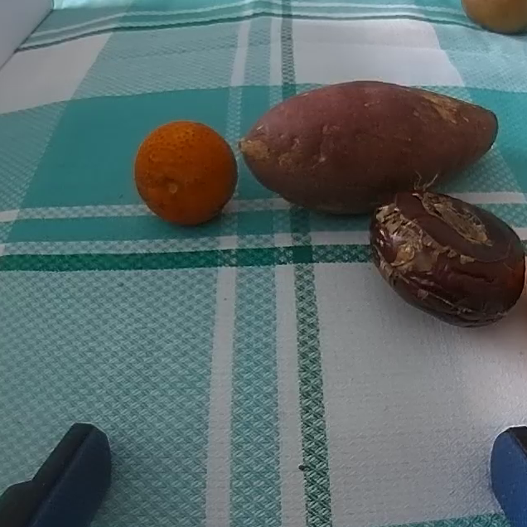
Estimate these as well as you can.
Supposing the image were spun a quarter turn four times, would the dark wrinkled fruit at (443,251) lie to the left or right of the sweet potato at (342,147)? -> right
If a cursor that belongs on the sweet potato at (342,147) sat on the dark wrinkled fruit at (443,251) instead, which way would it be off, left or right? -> right
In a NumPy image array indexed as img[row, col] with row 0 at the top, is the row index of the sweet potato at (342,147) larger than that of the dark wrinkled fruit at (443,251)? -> no
